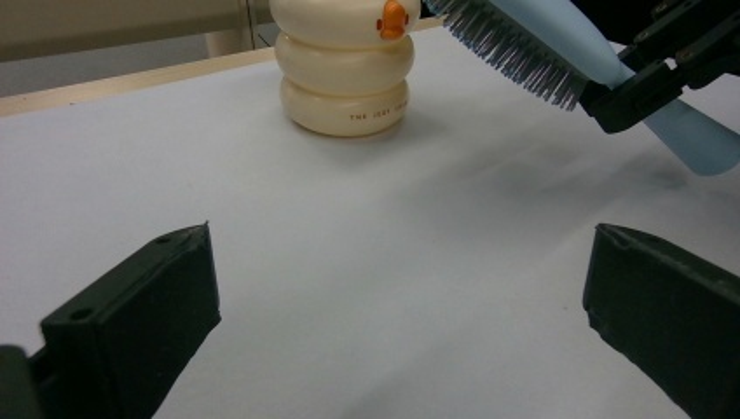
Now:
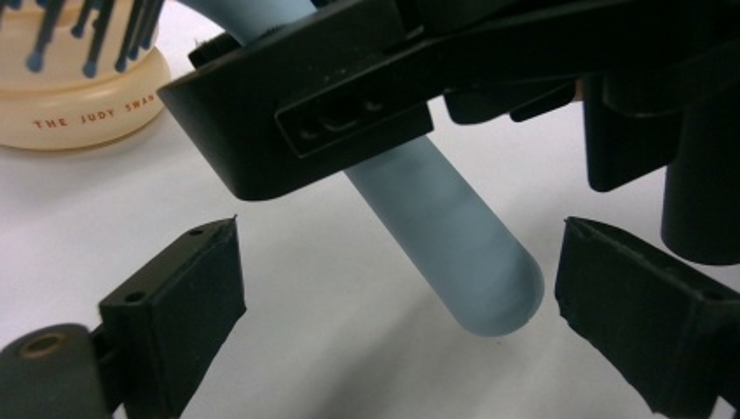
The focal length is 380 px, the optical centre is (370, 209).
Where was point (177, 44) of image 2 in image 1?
hidden
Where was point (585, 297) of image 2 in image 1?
on the gripper
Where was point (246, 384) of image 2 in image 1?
[520, 275]
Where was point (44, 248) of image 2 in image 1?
[366, 191]
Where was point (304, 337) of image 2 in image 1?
[548, 254]
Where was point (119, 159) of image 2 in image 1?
[386, 143]
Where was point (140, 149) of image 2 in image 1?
[395, 138]
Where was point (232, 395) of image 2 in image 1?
[513, 279]
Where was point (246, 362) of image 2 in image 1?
[515, 263]
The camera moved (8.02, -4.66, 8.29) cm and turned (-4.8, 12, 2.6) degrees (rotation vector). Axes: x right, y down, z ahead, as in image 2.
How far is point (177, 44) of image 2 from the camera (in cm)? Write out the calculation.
Same point in image 1: hidden, so can't triangulate
Depth: about 29.0 cm
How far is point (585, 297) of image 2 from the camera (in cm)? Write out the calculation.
Same point in image 1: it moves with the camera, so can't triangulate
Depth: about 8.3 cm
